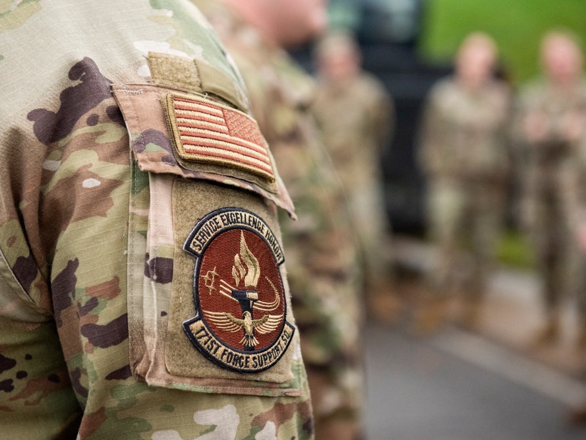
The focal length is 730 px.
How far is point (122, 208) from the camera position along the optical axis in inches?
28.6

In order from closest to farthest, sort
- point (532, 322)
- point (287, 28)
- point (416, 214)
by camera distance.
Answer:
1. point (287, 28)
2. point (532, 322)
3. point (416, 214)

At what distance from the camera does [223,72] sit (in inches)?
33.3

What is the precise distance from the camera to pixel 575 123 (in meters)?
4.90

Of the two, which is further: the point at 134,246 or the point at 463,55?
the point at 463,55

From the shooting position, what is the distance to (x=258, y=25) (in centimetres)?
180

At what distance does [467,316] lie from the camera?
18.7ft

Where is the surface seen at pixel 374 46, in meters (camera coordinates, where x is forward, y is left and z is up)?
(7.48, -0.83, 1.77)

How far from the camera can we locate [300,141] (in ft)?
5.77

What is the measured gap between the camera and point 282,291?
79 centimetres

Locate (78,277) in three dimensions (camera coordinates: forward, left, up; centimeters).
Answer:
(72, 21, -6)

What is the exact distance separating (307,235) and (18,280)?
1094mm

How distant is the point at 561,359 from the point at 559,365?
0.36ft

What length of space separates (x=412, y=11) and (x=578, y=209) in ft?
12.0

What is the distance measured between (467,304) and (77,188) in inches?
213

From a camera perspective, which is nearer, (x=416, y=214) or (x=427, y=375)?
(x=427, y=375)

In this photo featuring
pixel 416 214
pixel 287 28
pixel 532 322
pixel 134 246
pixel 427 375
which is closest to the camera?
pixel 134 246

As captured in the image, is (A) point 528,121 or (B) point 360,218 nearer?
(A) point 528,121

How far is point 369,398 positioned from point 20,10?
369 centimetres

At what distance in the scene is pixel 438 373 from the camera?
4.62m

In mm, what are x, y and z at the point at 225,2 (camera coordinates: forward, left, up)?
(1777, 165, 526)

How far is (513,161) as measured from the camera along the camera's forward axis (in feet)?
20.6

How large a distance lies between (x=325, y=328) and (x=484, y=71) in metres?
4.79
